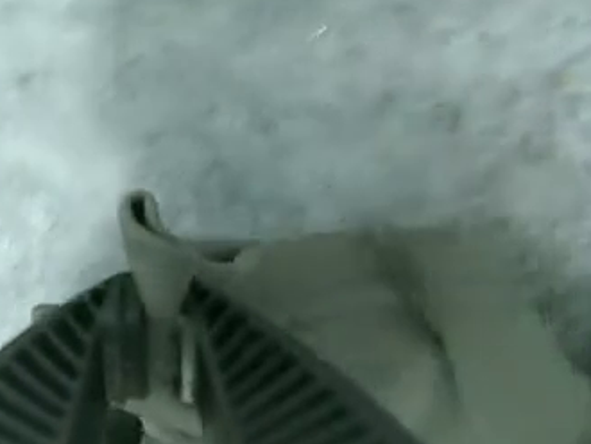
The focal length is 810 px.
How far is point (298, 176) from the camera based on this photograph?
0.191 meters

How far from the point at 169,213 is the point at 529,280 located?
8.7cm

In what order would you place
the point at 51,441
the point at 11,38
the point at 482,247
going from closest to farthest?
1. the point at 51,441
2. the point at 11,38
3. the point at 482,247

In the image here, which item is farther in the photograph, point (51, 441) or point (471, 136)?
point (471, 136)

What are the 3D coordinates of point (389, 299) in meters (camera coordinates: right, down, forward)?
(0.021, 0.017, 0.186)

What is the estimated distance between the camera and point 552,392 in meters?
0.188

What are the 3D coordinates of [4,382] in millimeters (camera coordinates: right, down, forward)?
(-37, 20, 101)

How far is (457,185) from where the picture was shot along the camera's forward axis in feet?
0.637

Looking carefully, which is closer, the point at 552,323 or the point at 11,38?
the point at 11,38

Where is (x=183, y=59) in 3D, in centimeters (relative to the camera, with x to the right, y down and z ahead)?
(-2.5, -3.7, 18.1)

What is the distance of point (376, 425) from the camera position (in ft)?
0.320

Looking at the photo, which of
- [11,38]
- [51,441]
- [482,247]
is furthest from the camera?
[482,247]

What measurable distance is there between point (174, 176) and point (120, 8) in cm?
4.1

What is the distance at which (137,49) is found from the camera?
0.588 feet

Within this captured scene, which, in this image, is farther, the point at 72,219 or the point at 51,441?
the point at 72,219

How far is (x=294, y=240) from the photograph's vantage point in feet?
0.628

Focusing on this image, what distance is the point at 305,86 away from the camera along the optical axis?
18.4 cm

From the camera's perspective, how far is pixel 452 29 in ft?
0.598

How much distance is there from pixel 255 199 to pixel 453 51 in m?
0.056

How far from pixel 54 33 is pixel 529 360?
12.8 cm

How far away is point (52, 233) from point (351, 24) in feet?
0.284

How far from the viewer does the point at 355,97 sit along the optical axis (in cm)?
18.6
